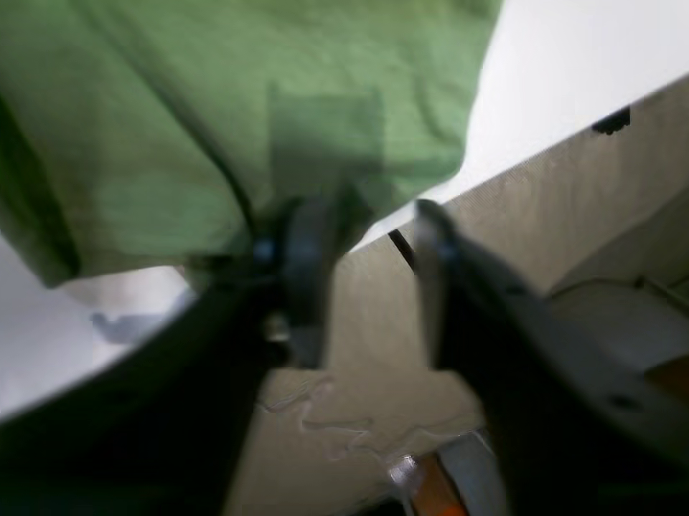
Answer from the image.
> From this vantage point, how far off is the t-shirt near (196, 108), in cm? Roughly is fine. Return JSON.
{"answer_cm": 12}
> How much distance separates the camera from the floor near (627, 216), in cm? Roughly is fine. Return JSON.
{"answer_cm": 112}
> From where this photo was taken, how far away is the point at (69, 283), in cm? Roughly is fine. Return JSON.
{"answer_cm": 14}
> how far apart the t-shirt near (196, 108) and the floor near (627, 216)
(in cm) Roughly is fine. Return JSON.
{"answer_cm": 134}
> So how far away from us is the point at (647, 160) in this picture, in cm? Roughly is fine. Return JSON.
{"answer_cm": 103}
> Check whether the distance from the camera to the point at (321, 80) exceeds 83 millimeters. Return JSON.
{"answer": true}
